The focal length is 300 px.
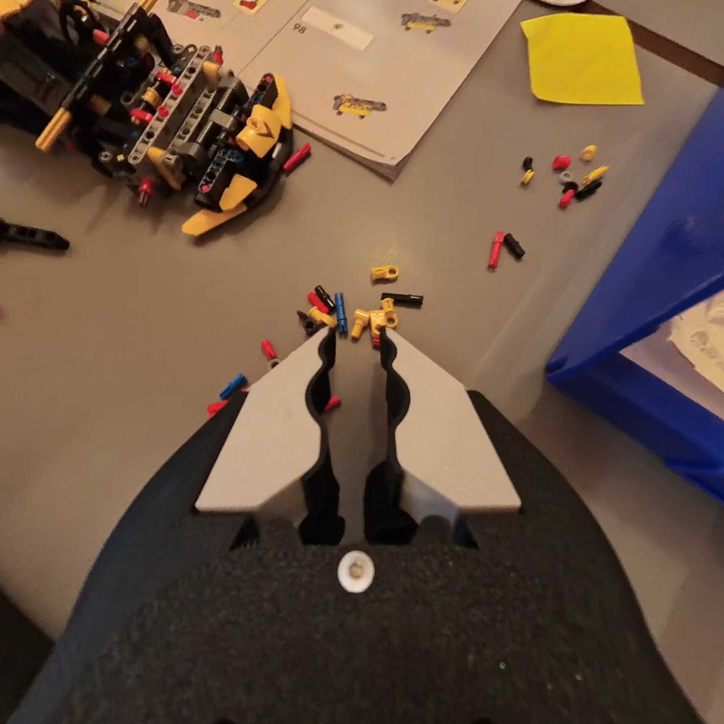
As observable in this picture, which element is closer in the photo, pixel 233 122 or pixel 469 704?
pixel 469 704

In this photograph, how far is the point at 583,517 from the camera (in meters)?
0.061

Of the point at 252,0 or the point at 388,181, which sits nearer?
the point at 388,181

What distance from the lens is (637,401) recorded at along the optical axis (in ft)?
0.385

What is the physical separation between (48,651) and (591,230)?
354 millimetres

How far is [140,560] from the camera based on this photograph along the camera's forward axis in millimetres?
55

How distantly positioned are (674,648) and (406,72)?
362mm

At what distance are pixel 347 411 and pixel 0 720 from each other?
0.580 feet

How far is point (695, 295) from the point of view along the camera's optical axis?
0.081 meters

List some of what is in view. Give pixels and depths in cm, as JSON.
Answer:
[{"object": "red pin", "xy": [316, 302], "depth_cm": 17.2}, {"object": "blue pin", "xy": [341, 313], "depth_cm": 17.0}, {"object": "yellow note", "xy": [583, 59], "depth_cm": 21.7}, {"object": "model", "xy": [176, 117], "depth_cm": 17.3}, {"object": "black pin", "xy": [401, 299], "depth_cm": 17.4}]

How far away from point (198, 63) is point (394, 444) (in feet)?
0.795

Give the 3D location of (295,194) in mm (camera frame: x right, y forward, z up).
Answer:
(-42, 191, 106)

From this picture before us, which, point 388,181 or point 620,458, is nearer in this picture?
point 620,458

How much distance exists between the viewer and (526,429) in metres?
0.163

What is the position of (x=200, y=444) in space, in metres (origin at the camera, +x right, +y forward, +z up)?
(-0.041, 0.077, -0.021)

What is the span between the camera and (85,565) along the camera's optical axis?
14.5 cm

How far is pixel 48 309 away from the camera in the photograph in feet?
0.564

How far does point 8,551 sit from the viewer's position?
5.73 inches
